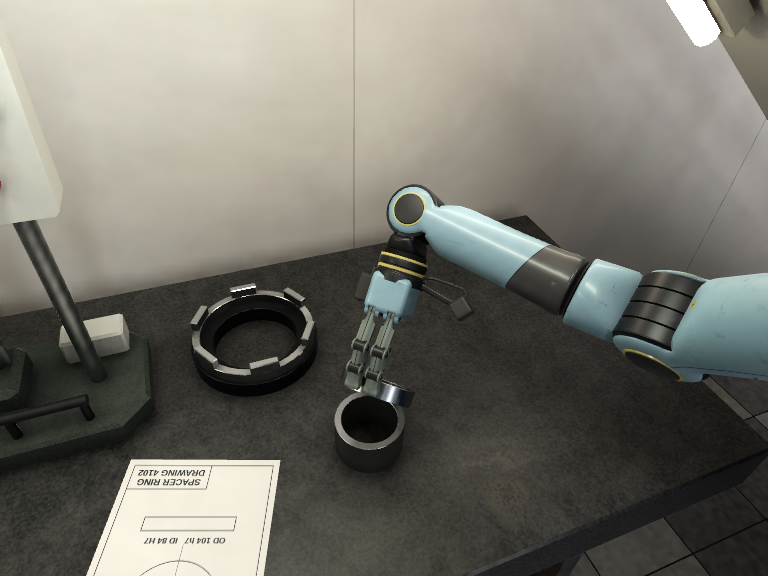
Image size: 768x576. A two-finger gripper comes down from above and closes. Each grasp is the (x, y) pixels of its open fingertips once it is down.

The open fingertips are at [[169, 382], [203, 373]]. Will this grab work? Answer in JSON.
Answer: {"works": false, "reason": "finger_hits_object"}

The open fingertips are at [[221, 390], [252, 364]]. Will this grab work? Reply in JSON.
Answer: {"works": true}

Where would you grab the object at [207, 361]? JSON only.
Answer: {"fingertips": [[279, 356], [322, 353]]}

